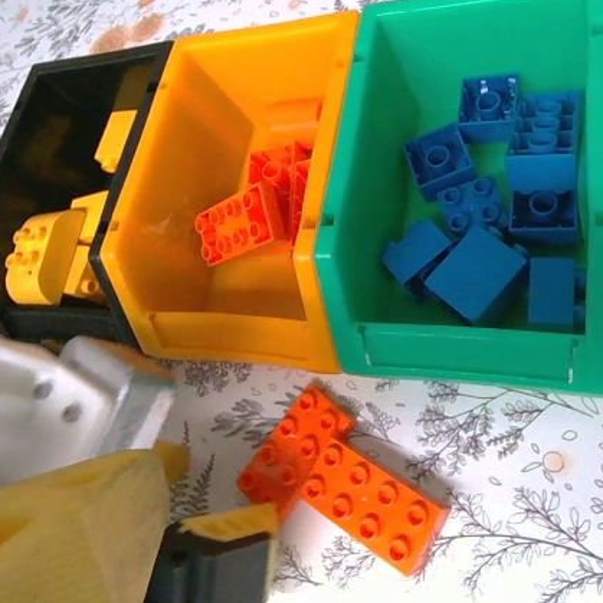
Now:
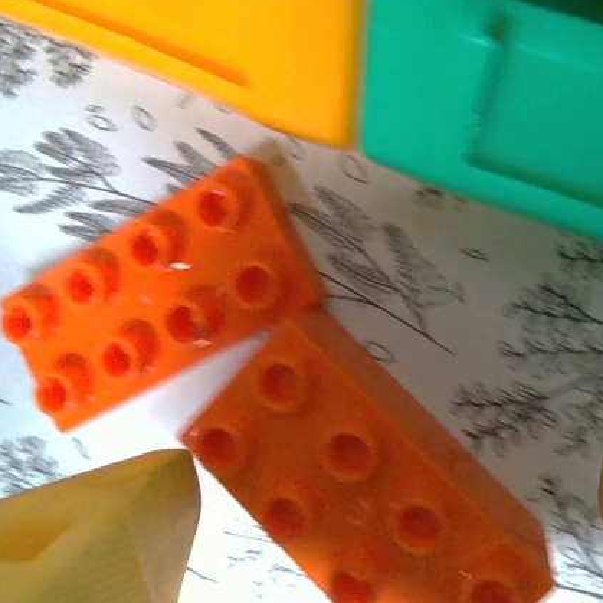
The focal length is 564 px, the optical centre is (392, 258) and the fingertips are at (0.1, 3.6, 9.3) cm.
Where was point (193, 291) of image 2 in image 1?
[304, 438]
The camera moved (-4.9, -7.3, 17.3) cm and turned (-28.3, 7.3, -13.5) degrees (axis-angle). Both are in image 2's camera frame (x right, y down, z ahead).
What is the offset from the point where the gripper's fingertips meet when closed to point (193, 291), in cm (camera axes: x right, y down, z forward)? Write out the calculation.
Match in image 1: (304, 438)
Lens distortion: small
With the camera's turn undone = (304, 438) rotated by (28.3, -7.3, 13.5) degrees = (224, 121)
Parallax in y = 121 − 291 = -170 px
Pixels from centre = 121 − 258 = -137 px
Depth = (focal length × move down − pixels from centre × move ahead) ÷ parallax = (564 × (-7.3) − (-137) × 17.3) ÷ (-170) = (-4117.2 − (-2370.1)) ÷ (-170) = -1747.1 ÷ (-170) = 10.3 cm
Right of the camera = (x − centre x) × depth ÷ focal length = (193 − 392) × 10.3 ÷ 564 = -3.6 cm
Down from the camera = (y − centre y) × depth ÷ focal length = (291 − 258) × 10.3 ÷ 564 = 0.6 cm
Offset = (right, down, depth) − fingertips = (-3.6, 0.6, 10.3) − (0.1, 3.6, 9.3) = (-3.7, -3.0, 1.0) cm
If I closed now, would that point be between the fingertips? no
